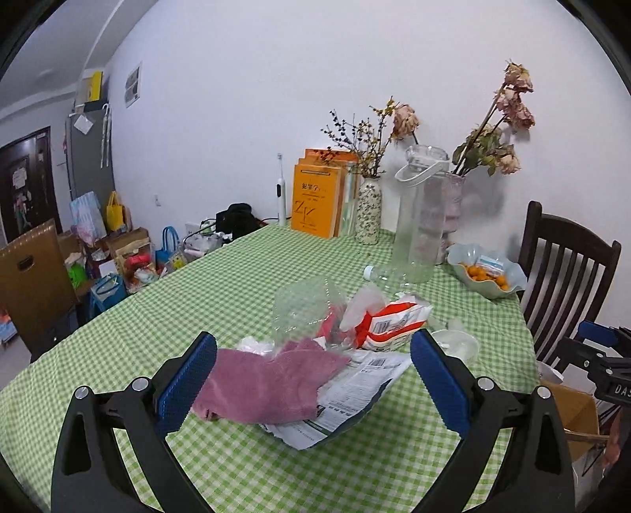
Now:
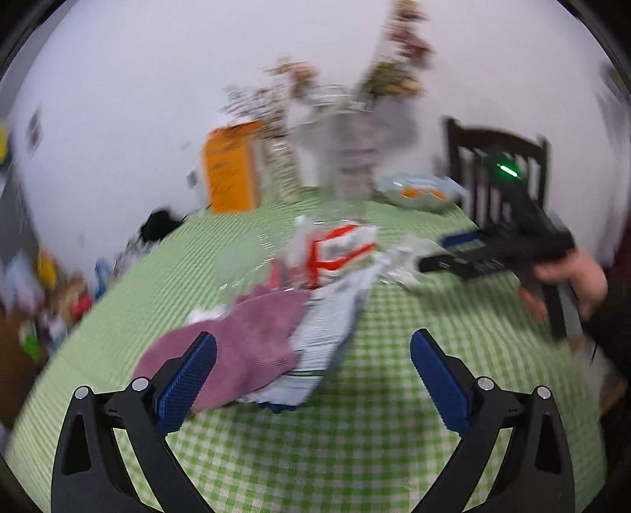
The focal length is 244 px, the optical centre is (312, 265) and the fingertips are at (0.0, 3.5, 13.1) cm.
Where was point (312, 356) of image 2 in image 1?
[328, 416]
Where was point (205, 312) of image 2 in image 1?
[256, 343]
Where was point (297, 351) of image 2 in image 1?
[319, 406]
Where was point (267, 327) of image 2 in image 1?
[303, 377]
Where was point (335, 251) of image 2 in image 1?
[386, 327]
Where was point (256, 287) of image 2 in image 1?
[305, 339]
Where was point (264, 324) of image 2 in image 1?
[301, 375]
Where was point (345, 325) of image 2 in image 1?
[365, 402]
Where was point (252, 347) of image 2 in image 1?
[285, 391]
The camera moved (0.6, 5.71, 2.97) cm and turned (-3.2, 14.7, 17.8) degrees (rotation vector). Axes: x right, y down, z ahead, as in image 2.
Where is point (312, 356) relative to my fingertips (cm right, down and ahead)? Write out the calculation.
Match in image 1: (328, 416)
Lens distortion: too large to triangulate
Depth by eye ≈ 17.5 cm
Right of the camera ≈ 0.0 cm
Down from the camera ≈ 6.9 cm
From the fingertips = (right, down, depth) - fingertips = (0.0, 6.9, 17.5) - (0.0, 3.5, 13.1) = (0.0, 3.4, 4.4) cm
Would closing now pinch that exact spot? no
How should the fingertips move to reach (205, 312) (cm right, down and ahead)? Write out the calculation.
Match in image 1: (256, 343)
Lens distortion: small
Corrected for the turn = (256, 343) rotated by (3.2, -14.7, -17.8) degrees = (215, 358)
Shift in y = 358 - 312 = 46 px
Pixels from centre = 358 - 265 = 93 px
Depth = (focal length * move down - pixels from centre * move ahead) / shift = (244 * 5.71 - 93 * 2.97) / 46 = (1393.24 - 276.21) / 46 = 1117.03 / 46 = 24.3 cm
Right of the camera ≈ -11.7 cm
Down from the camera ≈ 5.1 cm
From the fingertips = (right, down, depth) - fingertips = (-11.7, 5.1, 24.3) - (0.0, 3.5, 13.1) = (-11.7, 1.6, 11.2) cm
Would closing now pinch that exact spot? no
